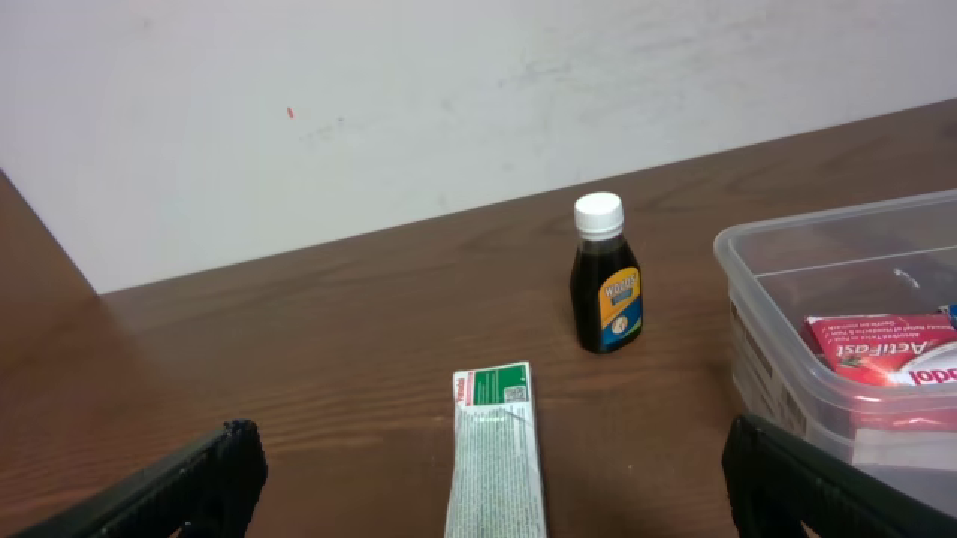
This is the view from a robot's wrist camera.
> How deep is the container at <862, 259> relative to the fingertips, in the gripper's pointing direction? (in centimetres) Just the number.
17.7
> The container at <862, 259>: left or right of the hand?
right
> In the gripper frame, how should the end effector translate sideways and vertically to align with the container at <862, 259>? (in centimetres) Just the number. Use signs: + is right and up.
21.6, -4.2
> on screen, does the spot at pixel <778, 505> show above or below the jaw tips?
below
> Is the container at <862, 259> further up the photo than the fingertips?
yes
